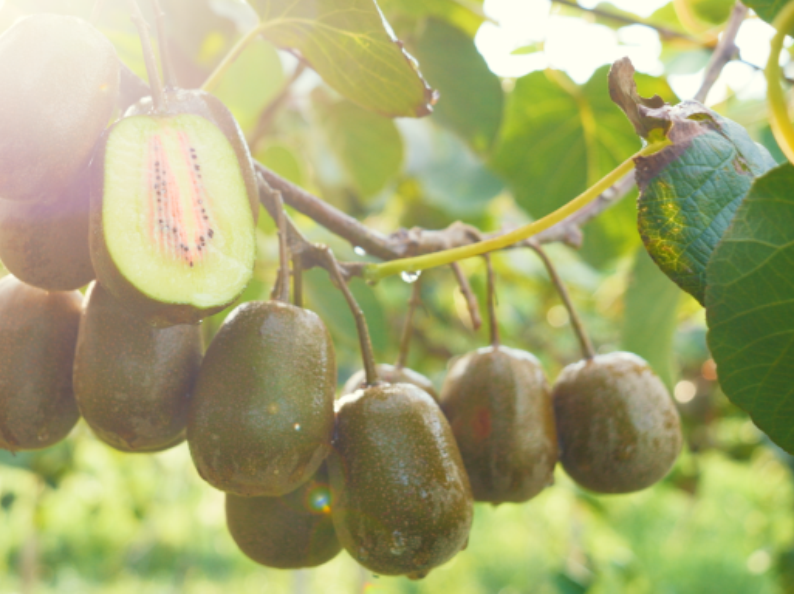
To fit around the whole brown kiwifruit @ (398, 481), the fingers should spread 1.6 inches.
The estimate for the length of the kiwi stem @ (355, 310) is 2.0 inches.
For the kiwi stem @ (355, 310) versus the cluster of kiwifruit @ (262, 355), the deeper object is the kiwi stem.
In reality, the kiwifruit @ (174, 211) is 1.8 inches wide.
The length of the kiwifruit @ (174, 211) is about 2.5 inches.
